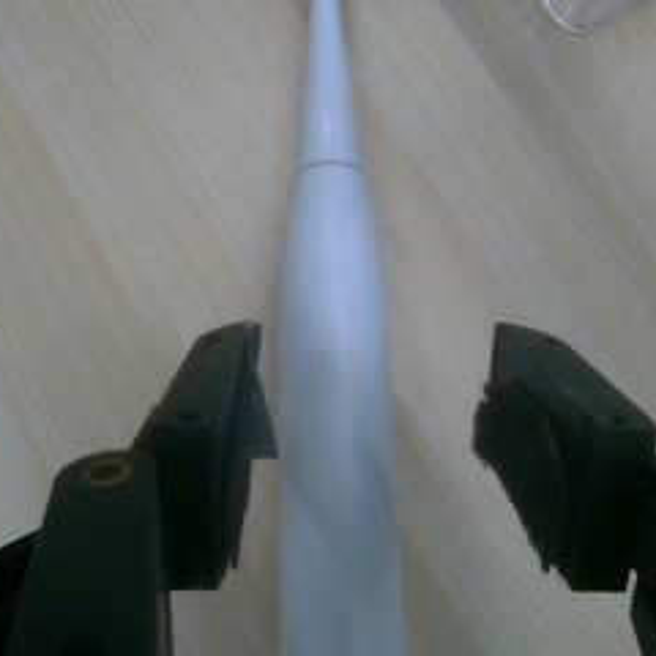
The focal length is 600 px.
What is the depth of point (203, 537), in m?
0.07
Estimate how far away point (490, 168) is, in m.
0.16
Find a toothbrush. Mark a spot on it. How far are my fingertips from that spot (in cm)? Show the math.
Where the fingertips would meet: pixel (365, 362), depth ≈ 11.2 cm
Toothbrush: pixel (343, 619), depth ≈ 10.6 cm
Ahead = object depth - fingertip depth = 10.6 - 11.2 = -0.6 cm
Right of the fingertips ≈ -0.4 cm
Down from the fingertips ≈ 4.6 cm
Total distance = sqrt(ahead^2 + right^2 + down^2) = sqrt((-0.6)^2 + (-0.4)^2 + 4.6^2) = 4.7 cm
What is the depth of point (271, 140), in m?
0.16
